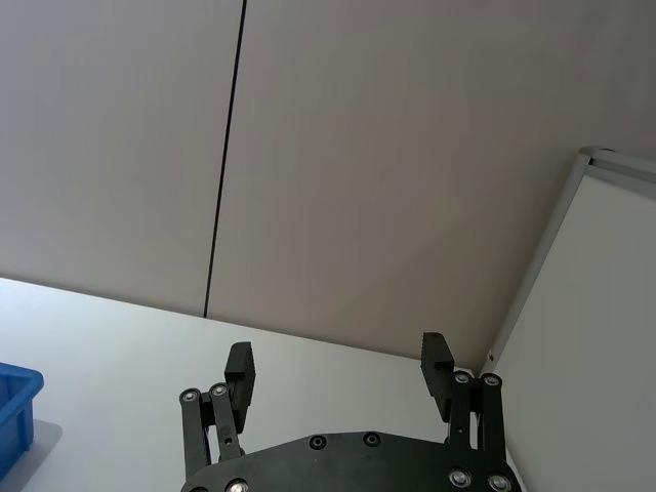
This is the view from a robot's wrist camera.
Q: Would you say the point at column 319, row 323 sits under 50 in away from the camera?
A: yes
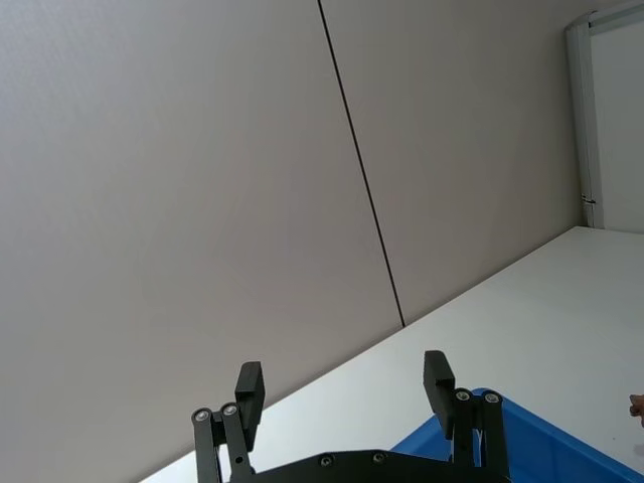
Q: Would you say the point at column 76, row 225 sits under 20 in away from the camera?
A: yes
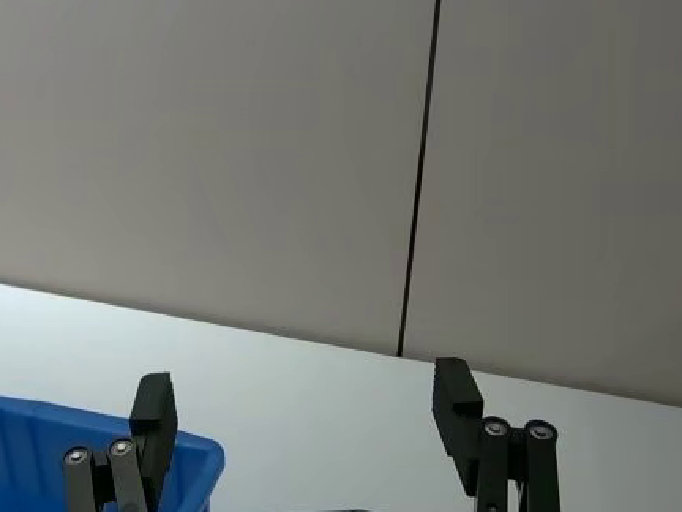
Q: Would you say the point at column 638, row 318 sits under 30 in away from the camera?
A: yes
